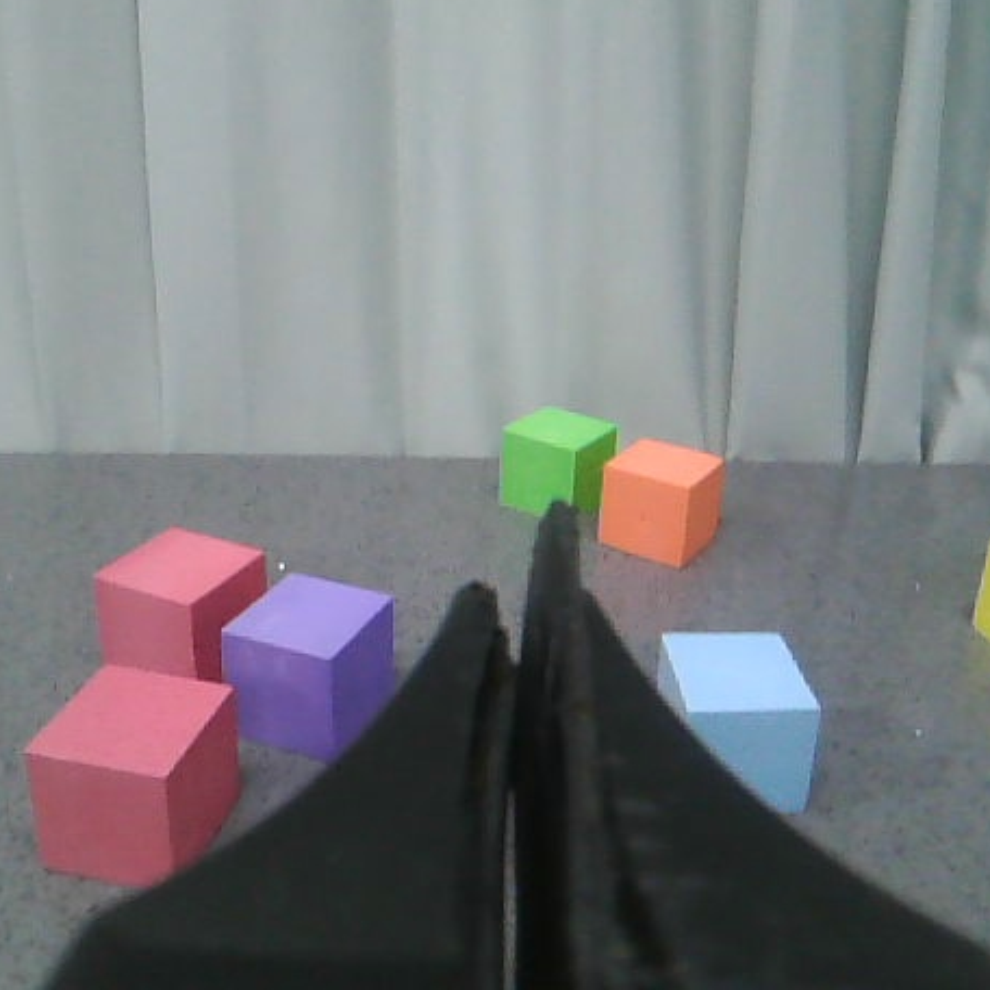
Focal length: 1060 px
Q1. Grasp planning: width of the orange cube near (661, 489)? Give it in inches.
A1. Around 3.2 inches

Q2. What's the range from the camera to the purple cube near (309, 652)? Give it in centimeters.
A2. Around 48.9 centimeters

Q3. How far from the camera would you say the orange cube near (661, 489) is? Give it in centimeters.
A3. Around 67.9 centimeters

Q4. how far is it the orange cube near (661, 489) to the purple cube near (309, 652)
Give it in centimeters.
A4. Around 27.2 centimeters

